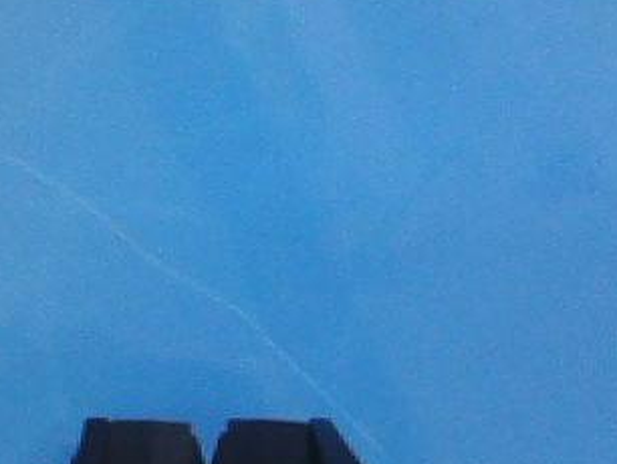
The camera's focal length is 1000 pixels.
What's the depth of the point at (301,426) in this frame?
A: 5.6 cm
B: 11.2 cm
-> B
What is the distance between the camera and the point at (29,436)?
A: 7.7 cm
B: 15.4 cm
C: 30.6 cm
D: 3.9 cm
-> B
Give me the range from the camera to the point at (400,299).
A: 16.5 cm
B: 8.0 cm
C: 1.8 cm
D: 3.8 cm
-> A
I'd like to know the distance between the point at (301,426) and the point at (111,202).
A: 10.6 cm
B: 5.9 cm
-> B
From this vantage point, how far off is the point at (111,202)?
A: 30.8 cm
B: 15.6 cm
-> B
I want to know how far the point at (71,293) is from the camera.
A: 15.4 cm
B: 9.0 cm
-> A
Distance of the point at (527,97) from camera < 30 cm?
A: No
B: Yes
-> B
